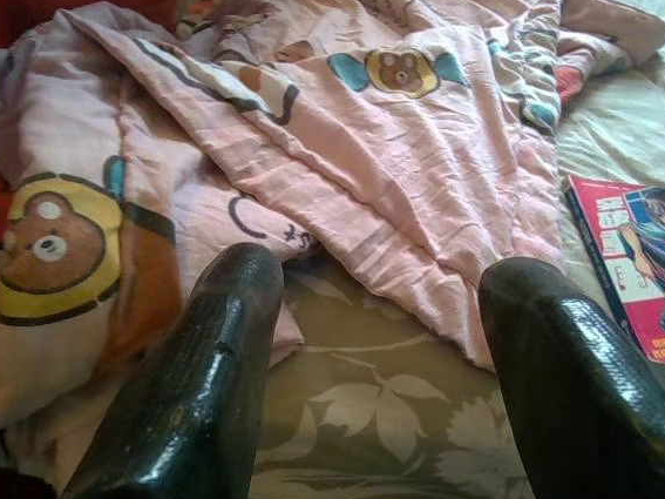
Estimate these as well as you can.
I want to know how far point (522, 237) is from the camera.
=> 37.7 cm.
I want to know how far point (502, 298) is from the camera.
=> 9.1 cm.
I want to know how far point (469, 122) is from the camera.
=> 45.6 cm.
I want to know how far point (461, 238) is from the camera.
=> 35.3 cm.
I want to know how far point (357, 82) is from the camera.
=> 46.0 cm.
I want to know how far point (442, 297) is from the camera.
=> 32.3 cm.
